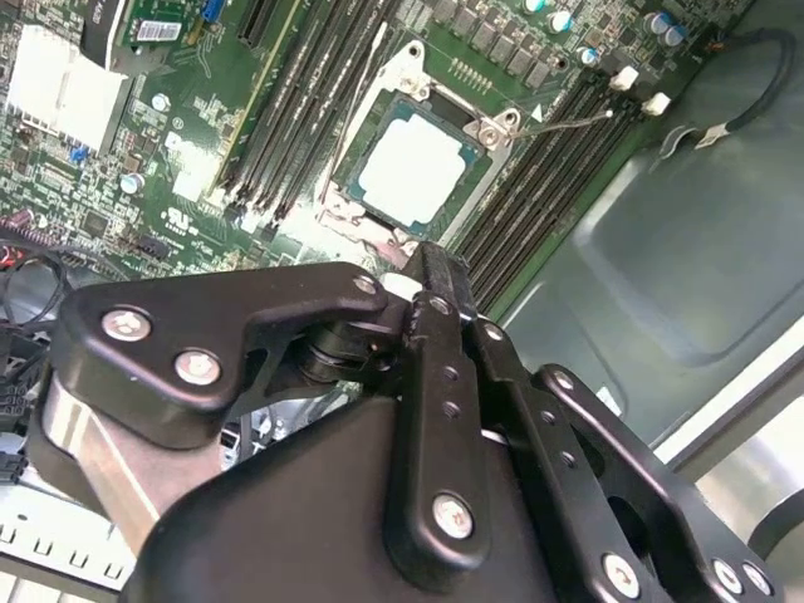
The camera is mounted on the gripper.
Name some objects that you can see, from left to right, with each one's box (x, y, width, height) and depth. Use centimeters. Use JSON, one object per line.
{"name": "green motherboard", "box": [0, 0, 750, 314], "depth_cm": 25.1}
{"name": "black cable", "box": [0, 240, 72, 88], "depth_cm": 26.8}
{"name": "black cable", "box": [4, 345, 44, 41], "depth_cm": 24.7}
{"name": "black cable", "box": [18, 320, 39, 15], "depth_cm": 27.4}
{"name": "black cable", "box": [237, 413, 16, 49], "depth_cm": 25.7}
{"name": "black cable", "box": [714, 29, 84, 104], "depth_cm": 18.9}

